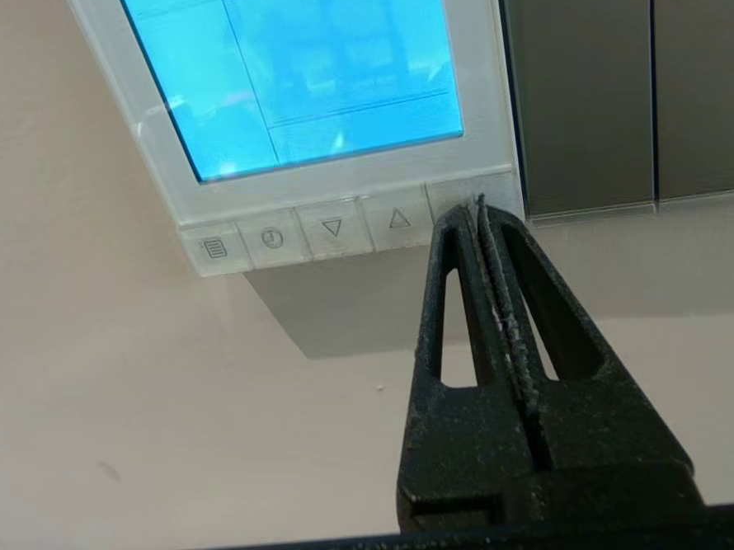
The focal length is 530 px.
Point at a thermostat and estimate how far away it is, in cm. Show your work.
Location: (304, 72)
Edge pixels: (124, 116), (505, 71)
Size in pixels = √((505 − 124)² + (116 − 71)²) = 384 px
Real size ≈ 8.3 cm
Distance = focal length × real size ÷ size in pixels = 530 × 8.3 ÷ 384 = 11.5 cm
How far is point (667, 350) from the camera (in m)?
0.156
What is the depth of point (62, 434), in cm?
19.9
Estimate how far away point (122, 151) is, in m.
0.138
